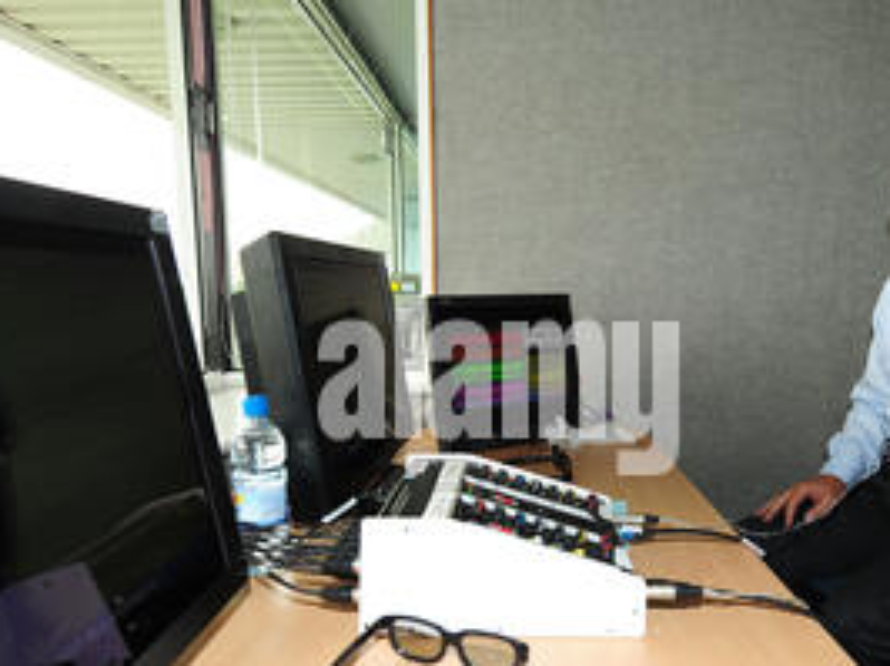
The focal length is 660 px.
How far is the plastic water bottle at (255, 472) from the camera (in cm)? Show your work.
Edges: (254, 393), (264, 571)
Real size ≈ 28.6 cm
Size in the image = √((264 - 254)² + (571 - 393)²) = 178 px
Distance from the camera = focal length · real size / size in the image = 660 · 28.6 / 178 = 106.0 cm
